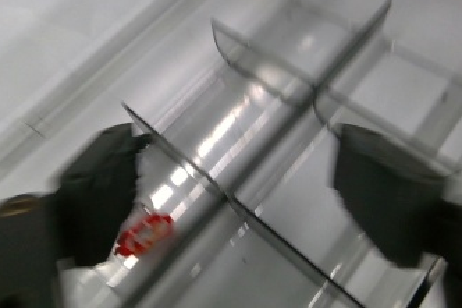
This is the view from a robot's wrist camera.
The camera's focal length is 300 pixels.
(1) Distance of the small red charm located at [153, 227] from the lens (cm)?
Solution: Roughly 12.3 cm from the viewpoint.
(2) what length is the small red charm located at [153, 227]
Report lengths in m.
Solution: It measures roughly 0.026 m.
